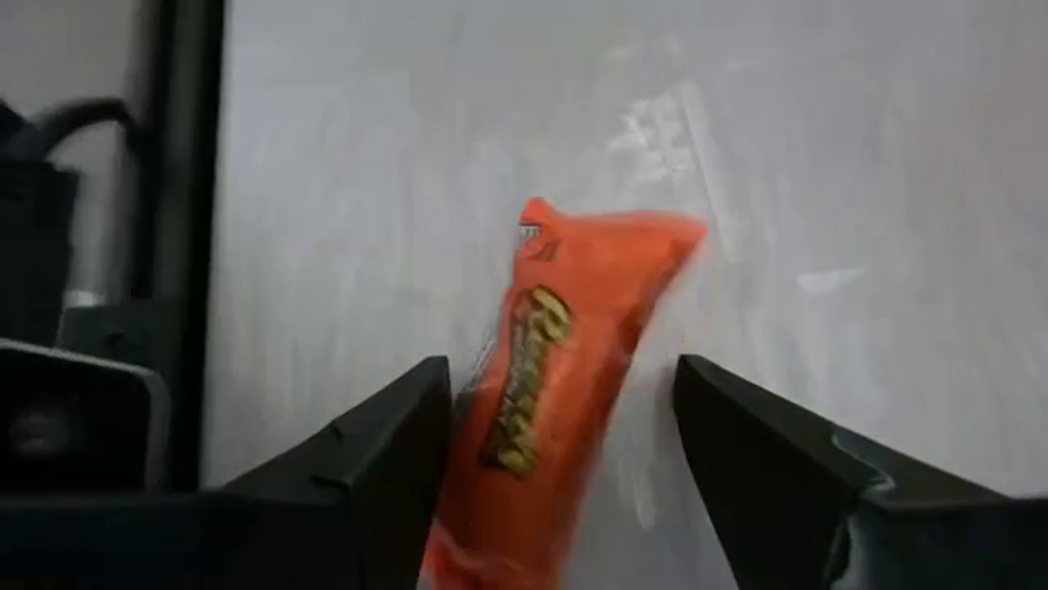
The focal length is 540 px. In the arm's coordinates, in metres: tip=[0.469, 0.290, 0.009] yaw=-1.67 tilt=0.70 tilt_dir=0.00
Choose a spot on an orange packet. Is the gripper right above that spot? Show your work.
Orange packet: pixel (549, 394)
Spot straight below the gripper: (574, 386)
Error right in the image ≈ -0.005 m
Error up in the image ≈ -0.004 m
Image right, in the arm's axes = (cos(yaw), sin(yaw)) = (cos(-1.67), sin(-1.67)) = (-0.099, -0.995)
Image up, in the arm's axes = (-sin(yaw), cos(yaw)) = (0.995, -0.099)
Move = error right * image right + error up * image up = -0.005 * (-0.099, -0.995) + (-0.004) * (0.995, -0.099) = (-0.003, 0.005) m
Target = tip + move = (0.469, 0.290) + (-0.003, 0.005) = (0.466, 0.295) m
Distance to move = sqrt((-0.003)^2 + 0.005^2) = 0.006 m
Lined up (within 0.02 m)? 0.006 < 0.02, so yes
